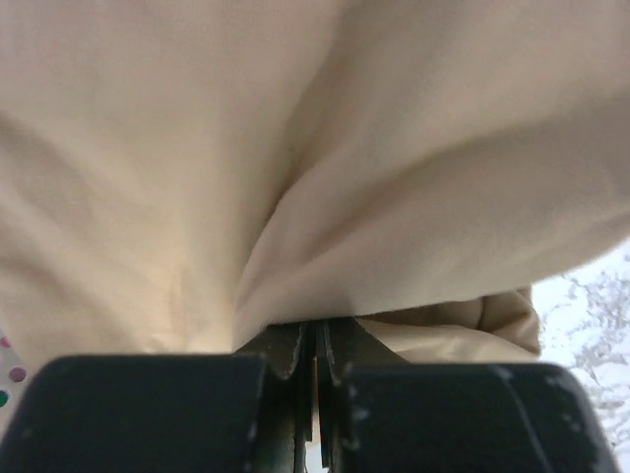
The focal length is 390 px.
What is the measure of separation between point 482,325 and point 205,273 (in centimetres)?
13.0

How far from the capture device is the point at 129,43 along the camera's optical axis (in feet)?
0.363

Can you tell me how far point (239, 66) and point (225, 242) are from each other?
2.49 inches

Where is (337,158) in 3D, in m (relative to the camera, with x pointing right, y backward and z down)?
(0.007, -0.116, -0.023)

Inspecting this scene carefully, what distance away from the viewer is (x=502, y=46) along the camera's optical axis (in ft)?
0.325

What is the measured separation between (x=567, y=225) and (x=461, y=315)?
8.5cm

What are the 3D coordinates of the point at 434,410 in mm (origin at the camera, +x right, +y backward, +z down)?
(10, -31, 14)

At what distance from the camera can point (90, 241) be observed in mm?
143

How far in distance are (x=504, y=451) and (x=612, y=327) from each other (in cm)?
24.6

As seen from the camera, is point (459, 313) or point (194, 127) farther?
point (459, 313)

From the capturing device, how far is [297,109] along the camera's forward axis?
125 millimetres

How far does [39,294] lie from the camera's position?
0.146 m

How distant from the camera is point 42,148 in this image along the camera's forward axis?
4.91 inches

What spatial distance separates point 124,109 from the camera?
0.121m

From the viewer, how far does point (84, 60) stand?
11.2cm

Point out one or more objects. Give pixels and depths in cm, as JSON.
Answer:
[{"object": "tan t-shirt", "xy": [295, 148], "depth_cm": 13.1}]

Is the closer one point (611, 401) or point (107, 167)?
point (107, 167)

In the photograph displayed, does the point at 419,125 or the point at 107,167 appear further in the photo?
the point at 107,167
